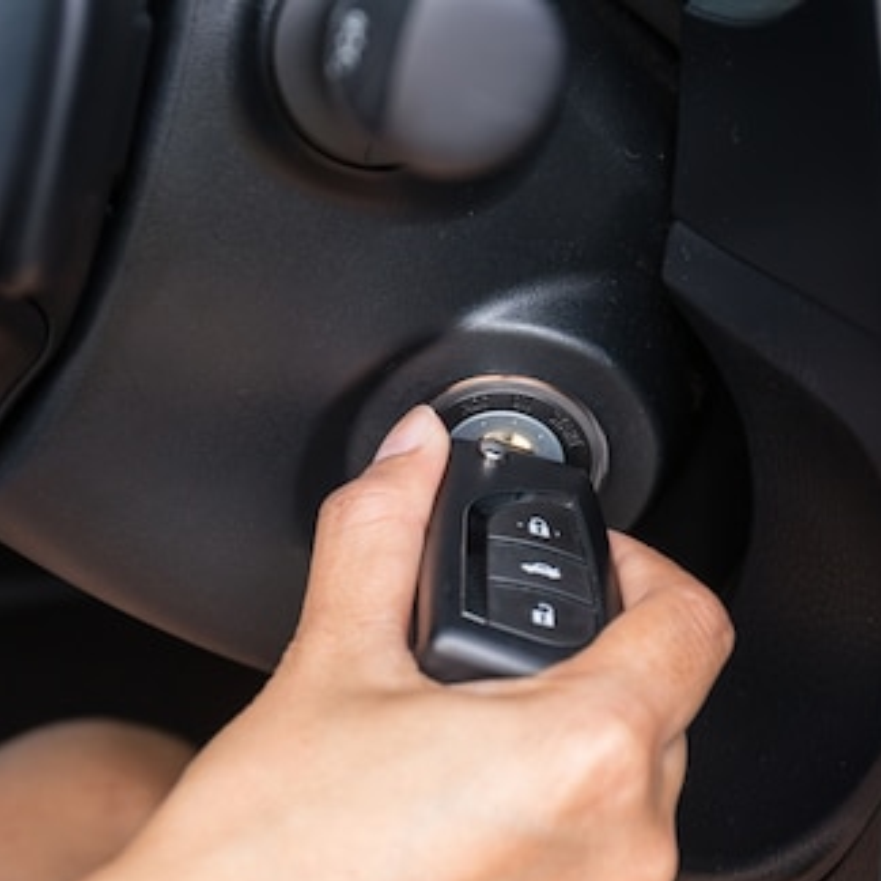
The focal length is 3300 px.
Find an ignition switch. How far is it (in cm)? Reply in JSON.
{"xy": [526, 420], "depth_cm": 71.8}
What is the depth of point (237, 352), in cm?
71.3
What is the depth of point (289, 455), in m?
0.733
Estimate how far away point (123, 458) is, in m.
0.733
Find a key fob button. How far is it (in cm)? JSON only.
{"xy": [542, 615], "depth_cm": 63.9}
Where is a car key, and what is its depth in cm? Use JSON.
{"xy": [509, 566], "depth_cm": 65.0}
